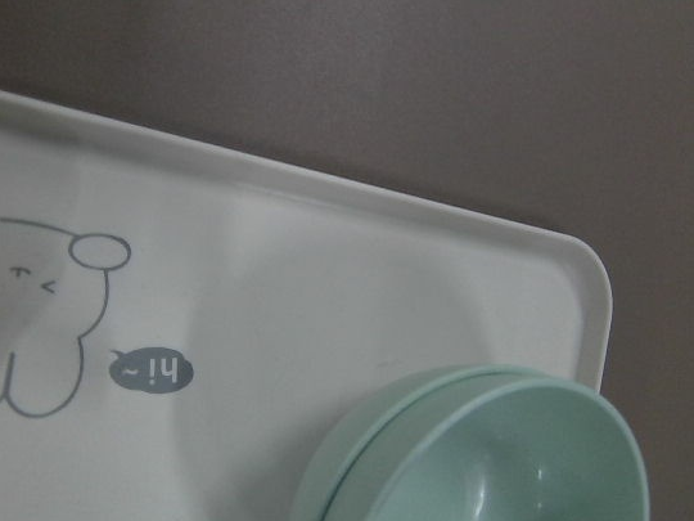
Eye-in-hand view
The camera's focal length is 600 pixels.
Q1. the point at [224, 445] or the point at [489, 203] nearer to camera
A1. point at [224, 445]

Q2. Tell me whether the point at [54, 290] is closer to the camera than the point at [417, 322]. (yes/no)
A2. yes

Q3. Estimate the distance between the camera and the point at [39, 306]. Give it in cm. No need to be exact. Just the number.
A3. 19

